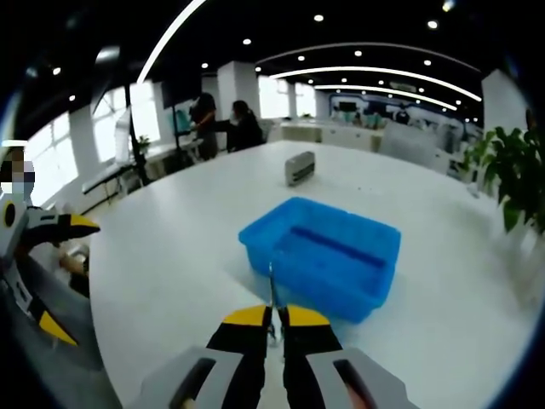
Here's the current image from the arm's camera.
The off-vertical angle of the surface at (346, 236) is 7°.
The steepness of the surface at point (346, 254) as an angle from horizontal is 7°.
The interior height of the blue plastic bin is 50 millimeters.
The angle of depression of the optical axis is 28°.
